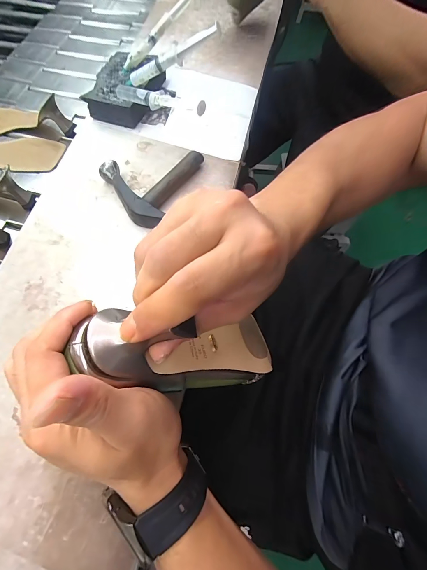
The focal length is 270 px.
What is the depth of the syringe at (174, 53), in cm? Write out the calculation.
Edge pixels: (127, 85), (219, 25)
Physical size ≈ 14.6 cm
Size in pixels = √((219 − 127)² + (85 − 25)²) = 110 px
Distance = focal length × physical size ÷ size in pixels = 270 × 14.6 ÷ 110 = 35.8 cm
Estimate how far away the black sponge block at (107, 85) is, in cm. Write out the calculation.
Edge pixels: (126, 52), (92, 117)
Physical size ≈ 11.6 cm
Size in pixels = √((126 − 92)² + (117 − 52)²) = 73 px
Distance = focal length × physical size ÷ size in pixels = 270 × 11.6 ÷ 73 = 42.9 cm
